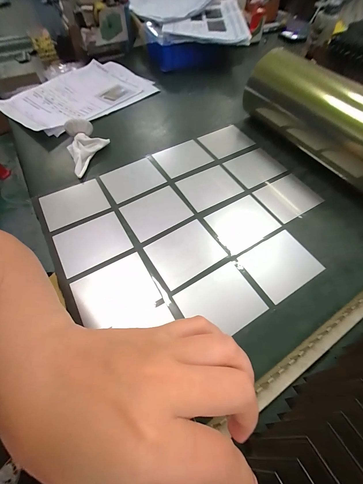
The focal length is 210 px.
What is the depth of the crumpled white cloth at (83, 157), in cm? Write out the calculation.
Endpoints: (108, 138), (77, 177)
Actual span ~ 9.6 cm
Span in the image = sqrt((108 - 77)**2 + (177 - 138)**2) = 50 px
Distance = focal length * actual span / span in the image = 210 * 9.6 / 50 = 40.3 cm
